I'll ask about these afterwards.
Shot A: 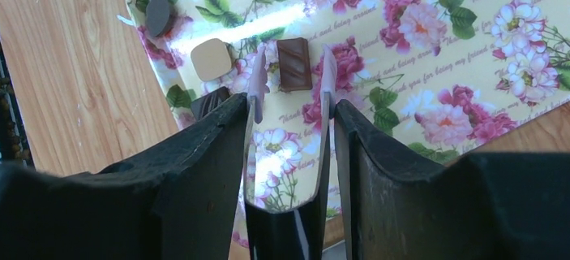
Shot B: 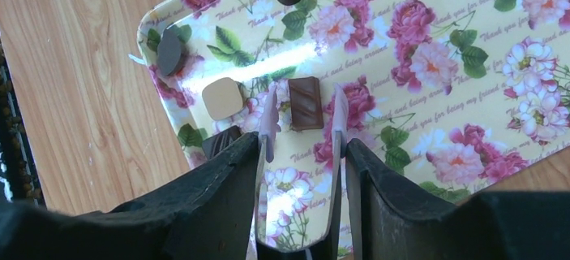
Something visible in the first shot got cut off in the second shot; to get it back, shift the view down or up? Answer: Down
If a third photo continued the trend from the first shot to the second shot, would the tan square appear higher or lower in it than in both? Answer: Lower
